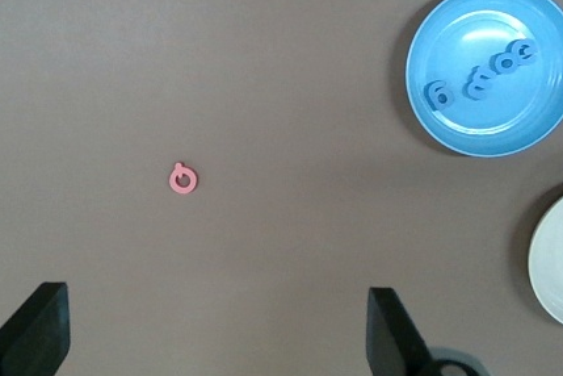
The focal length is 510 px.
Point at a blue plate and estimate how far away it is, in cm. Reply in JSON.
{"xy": [492, 59], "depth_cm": 58.6}
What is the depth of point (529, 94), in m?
0.592
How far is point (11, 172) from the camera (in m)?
0.624
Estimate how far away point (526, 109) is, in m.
0.594
